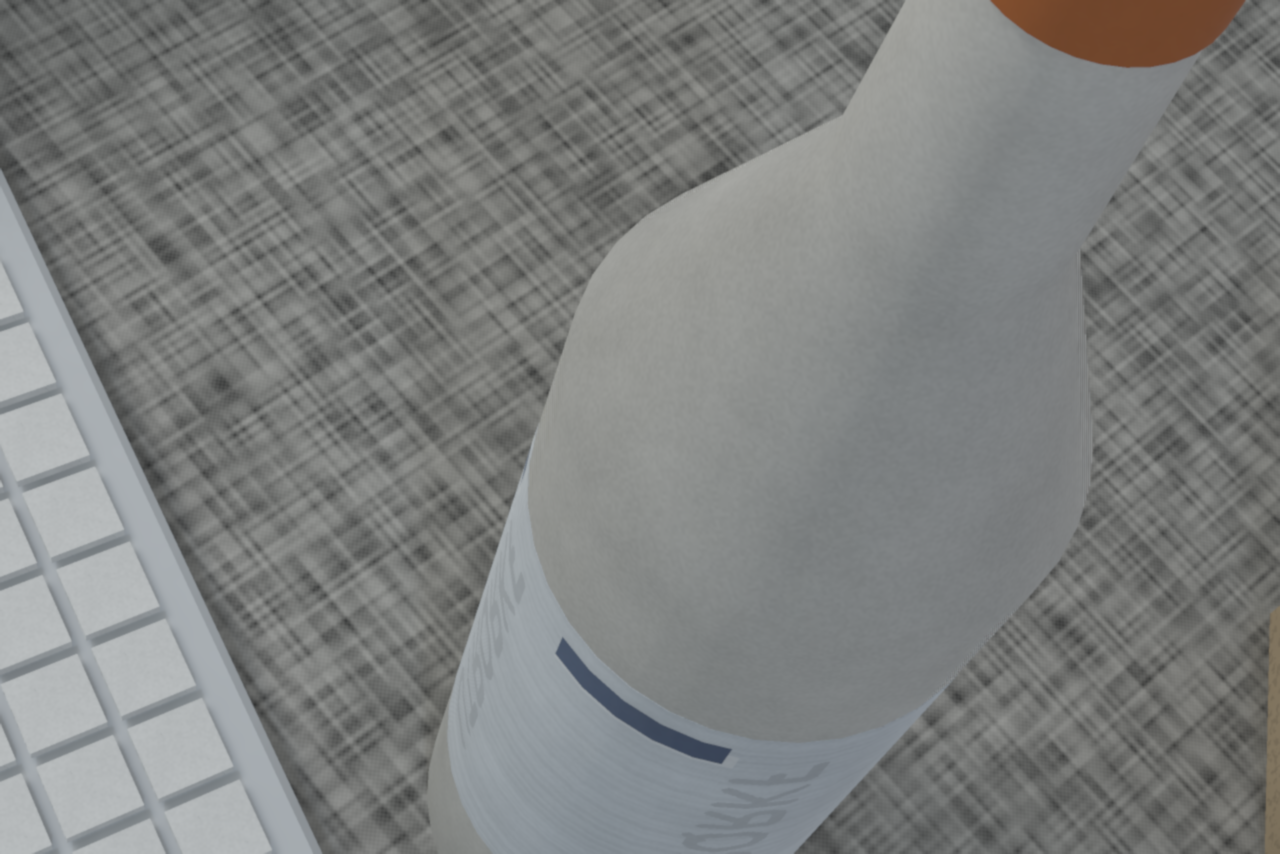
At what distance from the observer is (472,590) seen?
1.556 ft

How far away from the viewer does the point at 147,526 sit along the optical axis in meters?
0.452

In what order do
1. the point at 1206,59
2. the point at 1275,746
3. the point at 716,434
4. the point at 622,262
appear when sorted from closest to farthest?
the point at 716,434 < the point at 622,262 < the point at 1275,746 < the point at 1206,59

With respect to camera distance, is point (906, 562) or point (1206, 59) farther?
point (1206, 59)

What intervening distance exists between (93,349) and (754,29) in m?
0.194

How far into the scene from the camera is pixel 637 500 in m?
0.277

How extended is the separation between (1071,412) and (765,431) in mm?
42

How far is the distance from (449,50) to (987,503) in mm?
307

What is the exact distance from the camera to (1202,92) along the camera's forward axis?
581 millimetres

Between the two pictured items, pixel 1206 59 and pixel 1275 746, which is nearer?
pixel 1275 746

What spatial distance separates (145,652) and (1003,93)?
275 mm

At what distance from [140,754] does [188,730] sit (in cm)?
1.1

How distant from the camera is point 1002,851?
470 millimetres

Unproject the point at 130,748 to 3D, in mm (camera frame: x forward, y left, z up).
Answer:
(429, 103, -65)

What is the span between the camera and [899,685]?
295 mm

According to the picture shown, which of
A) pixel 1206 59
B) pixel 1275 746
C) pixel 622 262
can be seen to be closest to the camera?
pixel 622 262

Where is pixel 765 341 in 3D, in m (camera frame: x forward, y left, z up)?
(0.256, -0.015, 0.010)

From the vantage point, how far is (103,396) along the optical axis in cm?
46.4

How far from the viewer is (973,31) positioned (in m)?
0.209

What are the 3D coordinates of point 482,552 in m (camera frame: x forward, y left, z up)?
(0.479, 0.036, -0.028)

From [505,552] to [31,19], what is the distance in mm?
249

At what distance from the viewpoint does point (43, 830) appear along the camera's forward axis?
16.37 inches
